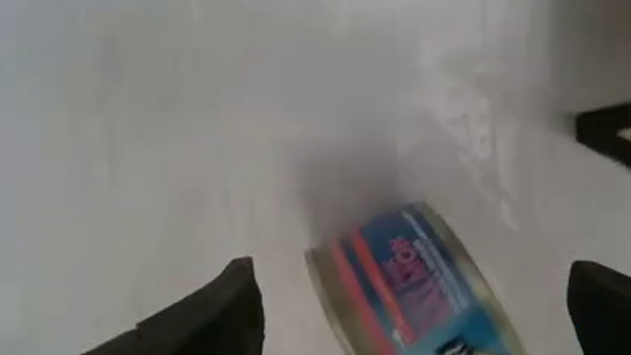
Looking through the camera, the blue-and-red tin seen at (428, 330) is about 13.9 cm away.
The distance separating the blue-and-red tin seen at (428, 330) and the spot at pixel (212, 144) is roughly 9.5 cm.
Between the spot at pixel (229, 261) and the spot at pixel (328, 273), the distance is 5.4 cm.
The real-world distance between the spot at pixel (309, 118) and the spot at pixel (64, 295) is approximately 11.2 cm.
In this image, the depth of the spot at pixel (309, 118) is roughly 18.1 cm.
